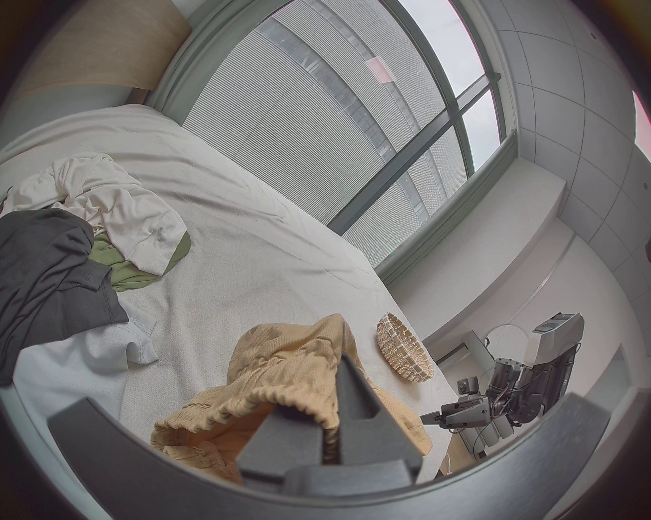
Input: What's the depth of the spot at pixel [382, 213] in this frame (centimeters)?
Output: Approximately 150.7 cm.
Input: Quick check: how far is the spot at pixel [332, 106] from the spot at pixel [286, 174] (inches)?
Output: Best guess: 22.1 in.
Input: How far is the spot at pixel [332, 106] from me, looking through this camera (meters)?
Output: I'd estimate 0.920 m.
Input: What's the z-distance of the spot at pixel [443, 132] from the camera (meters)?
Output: 1.110 m, roughly.
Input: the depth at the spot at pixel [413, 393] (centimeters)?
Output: Somewhere near 44.8 cm.
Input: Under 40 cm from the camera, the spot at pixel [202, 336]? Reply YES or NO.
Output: YES.
